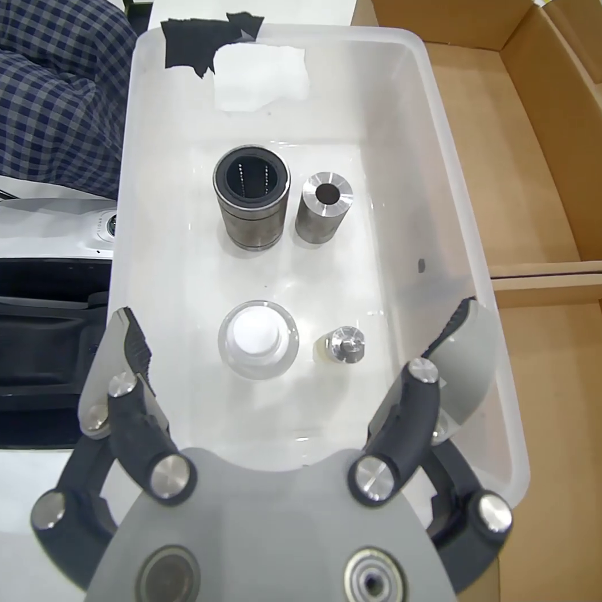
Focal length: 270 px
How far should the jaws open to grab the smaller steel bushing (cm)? Maybe 3.5 cm.
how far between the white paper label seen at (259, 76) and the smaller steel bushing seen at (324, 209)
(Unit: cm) Roughly 11.6 cm in a straight line.
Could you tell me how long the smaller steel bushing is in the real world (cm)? Probably 6.0 cm.
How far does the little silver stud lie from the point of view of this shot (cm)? Estimated at 17.7 cm.
